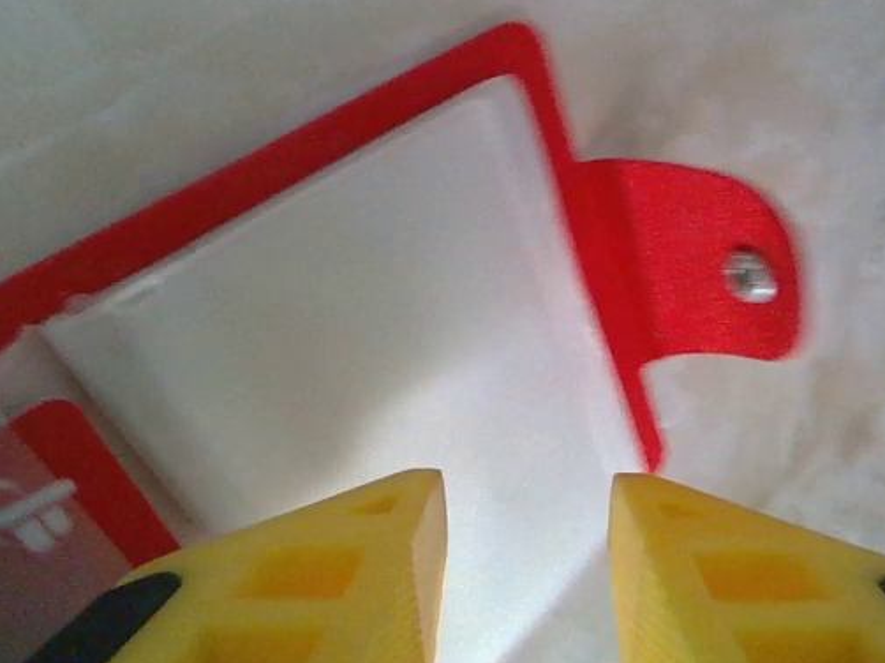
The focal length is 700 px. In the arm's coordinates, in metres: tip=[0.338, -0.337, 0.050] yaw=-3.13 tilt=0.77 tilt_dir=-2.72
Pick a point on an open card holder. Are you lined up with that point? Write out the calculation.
Open card holder: pixel (323, 300)
Spot straight below the gripper: (419, 440)
Offset right in the picture ≈ -0.015 m
Offset up in the picture ≈ 0.025 m
Picture right, in the arm's axes = (cos(yaw), sin(yaw)) = (cos(-3.13), sin(-3.13)) = (-1.000, -0.012)
Picture up, in the arm's axes = (-sin(yaw), cos(yaw)) = (0.012, -1.000)
Move = offset right × picture right + offset up × picture up = -0.015 × (-1.000, -0.012) + 0.025 × (0.012, -1.000) = (0.015, -0.025) m
Goal = tip + move = (0.338, -0.337) + (0.015, -0.025) = (0.353, -0.362) m
Distance to move = √(0.015² + (-0.025)²) = 0.029 m
Lined up (within 0.02 m)? 0.029 ≥ 0.02, so no
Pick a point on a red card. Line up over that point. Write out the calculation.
Red card: pixel (41, 503)
Spot straight below the gripper: (419, 440)
Offset right in the picture ≈ -0.051 m
Offset up in the picture ≈ 0.008 m (as if seen from straight overhead; perspective puts the point's pixel below the landing spot)
Picture right, in the arm's axes = (cos(yaw), sin(yaw)) = (cos(-3.13), sin(-3.13)) = (-1.000, -0.012)
Picture up, in the arm's axes = (-sin(yaw), cos(yaw)) = (0.012, -1.000)
Move = offset right × picture right + offset up × picture up = -0.051 × (-1.000, -0.012) + 0.008 × (0.012, -1.000) = (0.051, -0.007) m
Goal = tip + move = (0.338, -0.337) + (0.051, -0.007) = (0.389, -0.344) m
Distance to move = √(0.051² + (-0.007)²) = 0.051 m
Lined up before moving (within 0.02 m)? 0.051 ≥ 0.02, so no
